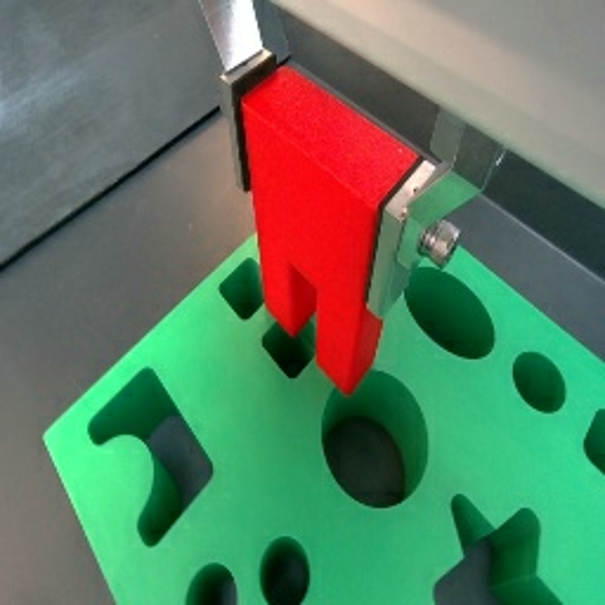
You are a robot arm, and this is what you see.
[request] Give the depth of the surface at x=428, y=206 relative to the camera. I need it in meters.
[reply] Roughly 0.102 meters.
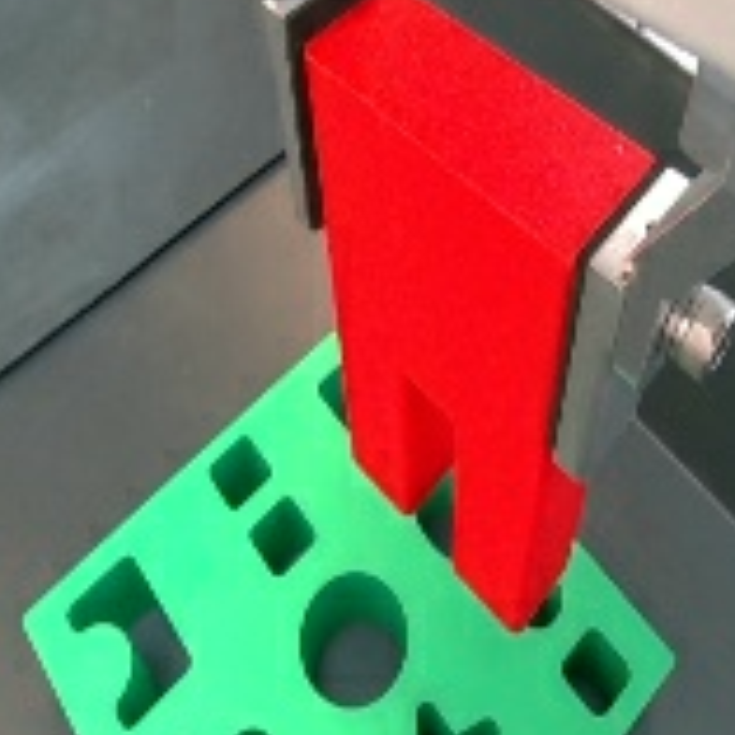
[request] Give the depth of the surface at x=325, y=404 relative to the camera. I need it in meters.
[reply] Roughly 0.416 meters.
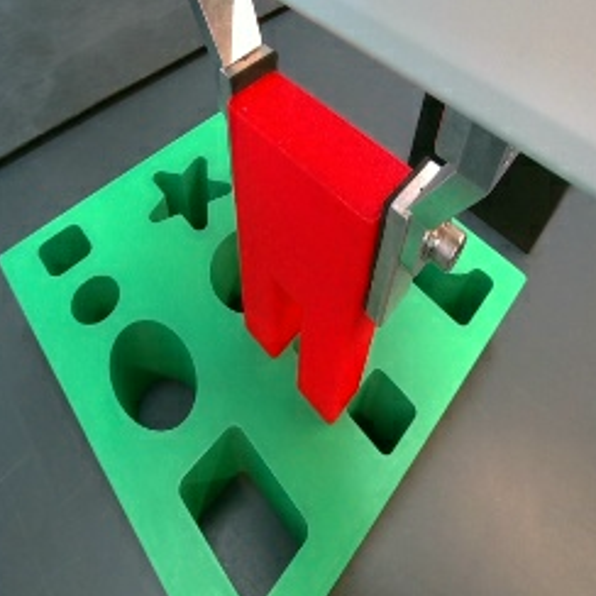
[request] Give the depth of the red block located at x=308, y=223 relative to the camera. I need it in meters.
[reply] Roughly 0.126 meters.
